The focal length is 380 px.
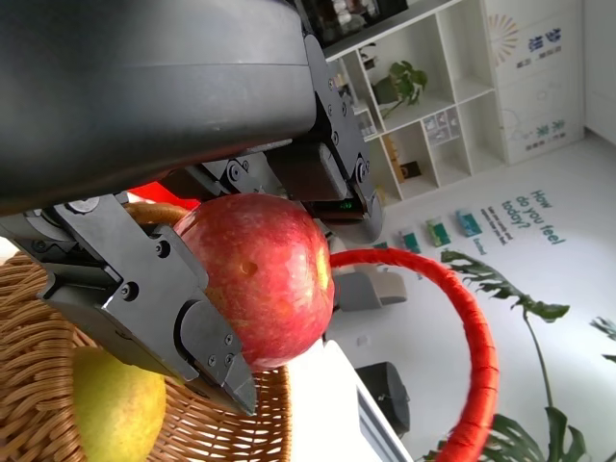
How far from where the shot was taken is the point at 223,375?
0.366 ft

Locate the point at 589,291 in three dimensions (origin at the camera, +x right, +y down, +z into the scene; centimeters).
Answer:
(190.2, 41.5, 259.9)

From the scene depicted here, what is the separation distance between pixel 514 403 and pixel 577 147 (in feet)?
8.473

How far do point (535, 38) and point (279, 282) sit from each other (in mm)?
3896

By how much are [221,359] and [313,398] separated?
1.513 ft

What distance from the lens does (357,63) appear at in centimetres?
334.5

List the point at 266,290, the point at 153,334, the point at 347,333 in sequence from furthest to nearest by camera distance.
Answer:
the point at 347,333
the point at 266,290
the point at 153,334

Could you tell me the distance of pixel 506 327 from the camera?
267.3 centimetres

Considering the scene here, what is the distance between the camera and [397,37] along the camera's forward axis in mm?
3377

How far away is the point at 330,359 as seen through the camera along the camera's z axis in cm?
66.2

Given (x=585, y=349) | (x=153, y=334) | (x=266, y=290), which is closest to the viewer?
(x=153, y=334)

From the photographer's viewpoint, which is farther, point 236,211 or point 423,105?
point 423,105

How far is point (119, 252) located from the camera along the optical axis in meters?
0.085

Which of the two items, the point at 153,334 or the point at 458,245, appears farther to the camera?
the point at 458,245

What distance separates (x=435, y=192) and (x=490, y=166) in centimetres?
60.8

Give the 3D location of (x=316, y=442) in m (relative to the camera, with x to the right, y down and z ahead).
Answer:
(0.004, 0.271, 0.486)

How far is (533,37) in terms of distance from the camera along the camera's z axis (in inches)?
123.66

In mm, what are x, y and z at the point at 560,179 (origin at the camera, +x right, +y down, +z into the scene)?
(2226, -464, 3402)

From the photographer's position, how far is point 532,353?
2.479 metres

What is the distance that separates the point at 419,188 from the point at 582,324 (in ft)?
6.776

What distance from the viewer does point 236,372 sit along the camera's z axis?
11.7 centimetres

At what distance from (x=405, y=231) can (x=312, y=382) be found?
11.044 ft
